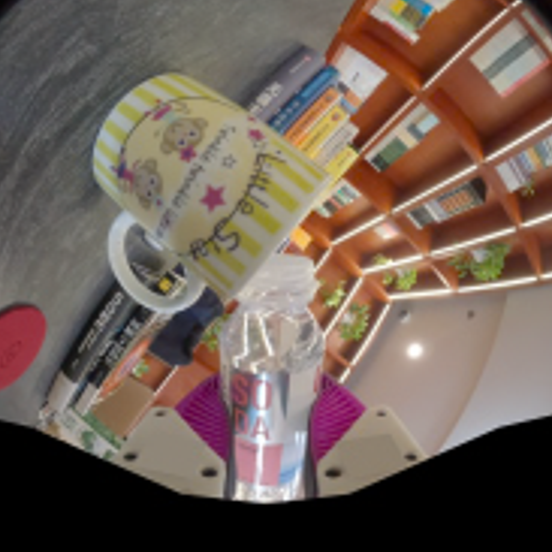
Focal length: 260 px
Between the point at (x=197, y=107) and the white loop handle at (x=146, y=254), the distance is 7.1in.
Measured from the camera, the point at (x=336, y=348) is 97.8in away.
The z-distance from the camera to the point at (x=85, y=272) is 6.0in.
